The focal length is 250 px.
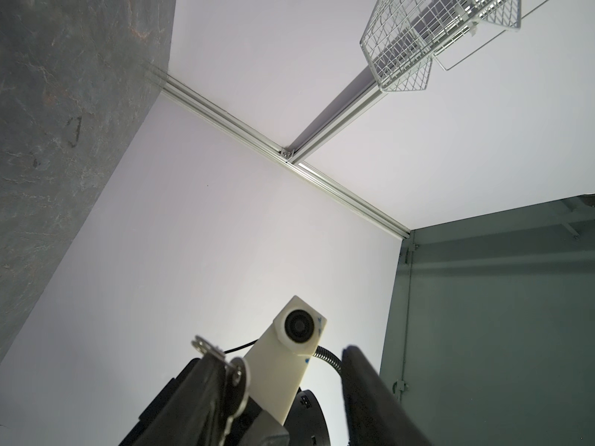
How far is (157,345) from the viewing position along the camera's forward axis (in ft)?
1.759

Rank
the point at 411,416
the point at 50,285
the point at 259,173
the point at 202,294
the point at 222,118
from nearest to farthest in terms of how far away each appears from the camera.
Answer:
the point at 50,285, the point at 202,294, the point at 222,118, the point at 259,173, the point at 411,416

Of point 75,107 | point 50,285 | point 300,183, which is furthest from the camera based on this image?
point 300,183

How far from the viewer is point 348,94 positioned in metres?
0.554

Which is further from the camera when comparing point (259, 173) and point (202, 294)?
point (259, 173)

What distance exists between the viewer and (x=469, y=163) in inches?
25.12

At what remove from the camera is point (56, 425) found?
43.1cm

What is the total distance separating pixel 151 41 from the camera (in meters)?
0.382

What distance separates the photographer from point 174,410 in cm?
6.3

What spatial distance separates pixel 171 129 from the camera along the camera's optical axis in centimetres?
61.7

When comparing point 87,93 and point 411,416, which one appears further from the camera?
point 411,416

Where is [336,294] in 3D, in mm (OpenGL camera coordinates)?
(122, -214, -824)

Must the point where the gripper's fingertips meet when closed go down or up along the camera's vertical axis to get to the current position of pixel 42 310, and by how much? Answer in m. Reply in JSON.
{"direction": "down", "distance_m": 0.102}

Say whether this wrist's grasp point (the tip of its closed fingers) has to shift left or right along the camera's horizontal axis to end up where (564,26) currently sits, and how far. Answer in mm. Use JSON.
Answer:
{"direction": "right", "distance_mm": 371}

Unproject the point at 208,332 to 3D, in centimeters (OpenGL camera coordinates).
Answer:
(-22.0, -25.0, -59.9)

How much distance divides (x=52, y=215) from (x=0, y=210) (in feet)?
0.372

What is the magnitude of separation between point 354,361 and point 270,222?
0.660m

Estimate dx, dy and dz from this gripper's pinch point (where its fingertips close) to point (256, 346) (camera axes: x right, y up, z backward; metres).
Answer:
(-0.022, -0.033, -0.084)

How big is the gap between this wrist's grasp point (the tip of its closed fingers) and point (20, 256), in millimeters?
378

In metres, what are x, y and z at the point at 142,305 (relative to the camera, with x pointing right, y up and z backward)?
(-0.342, -0.170, -0.530)

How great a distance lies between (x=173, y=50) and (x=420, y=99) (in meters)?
0.540

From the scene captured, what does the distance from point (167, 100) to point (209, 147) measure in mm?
148

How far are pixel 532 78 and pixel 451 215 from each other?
48.4 centimetres

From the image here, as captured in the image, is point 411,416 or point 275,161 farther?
point 411,416

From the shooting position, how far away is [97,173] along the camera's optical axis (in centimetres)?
40.7

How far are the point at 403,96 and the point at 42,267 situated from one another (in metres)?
0.689

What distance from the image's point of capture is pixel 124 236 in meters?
0.525
